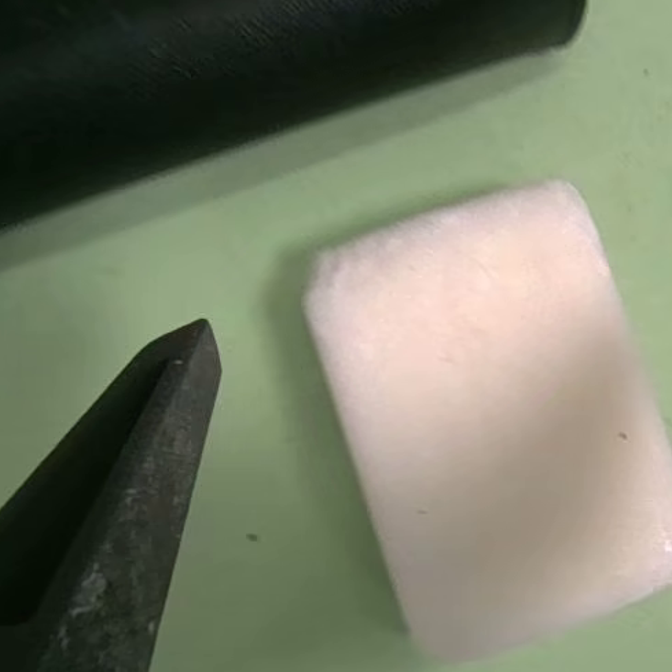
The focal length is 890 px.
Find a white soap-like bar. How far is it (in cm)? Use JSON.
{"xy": [498, 419], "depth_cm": 16.9}
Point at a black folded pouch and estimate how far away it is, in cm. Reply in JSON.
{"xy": [77, 61], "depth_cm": 16.1}
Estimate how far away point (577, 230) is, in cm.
17.5
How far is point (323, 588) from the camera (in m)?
0.192
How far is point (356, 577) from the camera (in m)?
0.193
